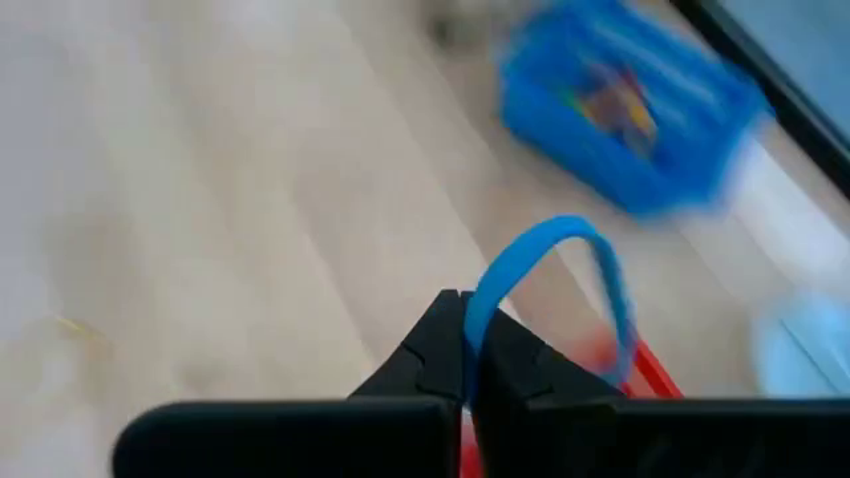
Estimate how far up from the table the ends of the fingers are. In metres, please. 0.153
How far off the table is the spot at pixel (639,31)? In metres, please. 0.049
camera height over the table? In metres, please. 0.260
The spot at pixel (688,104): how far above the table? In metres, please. 0.027
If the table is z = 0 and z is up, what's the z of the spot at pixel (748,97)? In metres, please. 0.054
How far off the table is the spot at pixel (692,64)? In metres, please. 0.049
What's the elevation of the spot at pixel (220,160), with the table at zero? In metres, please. 0.000
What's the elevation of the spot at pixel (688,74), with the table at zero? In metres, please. 0.042
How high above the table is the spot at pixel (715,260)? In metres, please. 0.000
